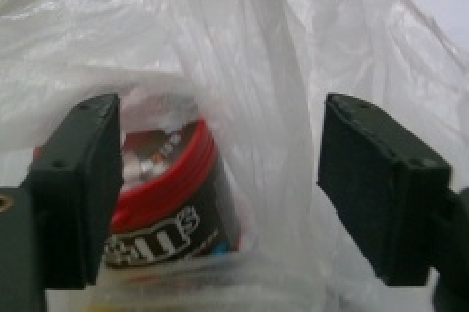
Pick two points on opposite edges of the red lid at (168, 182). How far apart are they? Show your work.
Physical span ≈ 4.3 cm
Edge pixels: (117, 232), (212, 141)
Span in the image = √((212 - 117)² + (232 - 141)²) = 132 px
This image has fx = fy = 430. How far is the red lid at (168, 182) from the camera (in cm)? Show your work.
Depth = focal length · physical span / span in the image = 430 · 4.3 / 132 = 14.0 cm
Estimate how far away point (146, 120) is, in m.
0.14
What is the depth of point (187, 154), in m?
0.14
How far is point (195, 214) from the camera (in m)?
0.14
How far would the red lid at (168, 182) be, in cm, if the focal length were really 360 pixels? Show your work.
Depth = focal length · physical span / span in the image = 360 · 4.3 / 132 = 11.7 cm
